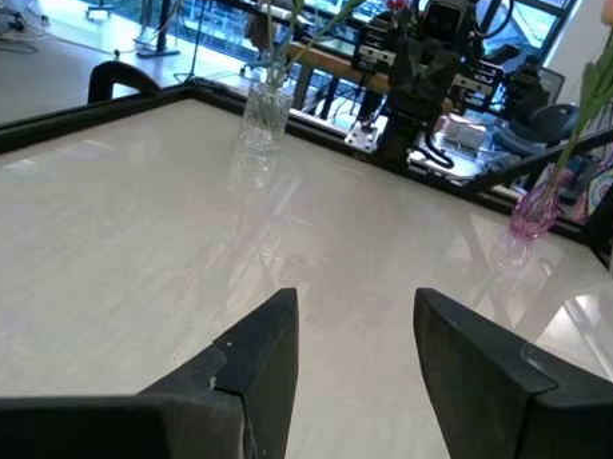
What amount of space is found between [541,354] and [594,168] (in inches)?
158.48

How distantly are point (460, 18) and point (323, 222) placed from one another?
11.67 inches

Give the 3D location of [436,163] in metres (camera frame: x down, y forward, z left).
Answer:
(-0.113, 0.739, -0.223)

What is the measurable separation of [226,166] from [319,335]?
0.948 ft

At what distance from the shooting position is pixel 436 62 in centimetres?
50.2

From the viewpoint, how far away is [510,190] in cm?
70.9

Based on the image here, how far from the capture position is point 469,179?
0.708 m

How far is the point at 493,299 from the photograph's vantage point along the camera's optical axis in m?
0.448

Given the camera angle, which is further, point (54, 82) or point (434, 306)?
point (54, 82)

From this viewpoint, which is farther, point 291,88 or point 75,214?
point 291,88

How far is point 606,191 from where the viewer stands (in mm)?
671

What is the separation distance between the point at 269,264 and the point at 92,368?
17.1 centimetres

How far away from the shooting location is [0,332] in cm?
24.6

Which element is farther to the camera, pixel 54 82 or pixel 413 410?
pixel 54 82

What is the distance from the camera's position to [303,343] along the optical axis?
1.017 ft

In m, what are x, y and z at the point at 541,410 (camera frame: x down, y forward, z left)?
(0.024, 0.055, -0.031)

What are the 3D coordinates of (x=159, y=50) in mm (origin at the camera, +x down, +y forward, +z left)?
(-1734, 4218, 1417)

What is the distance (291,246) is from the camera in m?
0.420

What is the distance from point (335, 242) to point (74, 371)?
0.906 feet

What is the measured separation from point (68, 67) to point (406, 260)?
3635 mm

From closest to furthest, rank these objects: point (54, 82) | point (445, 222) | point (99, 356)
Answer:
1. point (99, 356)
2. point (445, 222)
3. point (54, 82)

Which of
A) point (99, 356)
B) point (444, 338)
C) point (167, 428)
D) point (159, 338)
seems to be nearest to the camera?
point (167, 428)

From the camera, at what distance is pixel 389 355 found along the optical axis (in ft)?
1.067
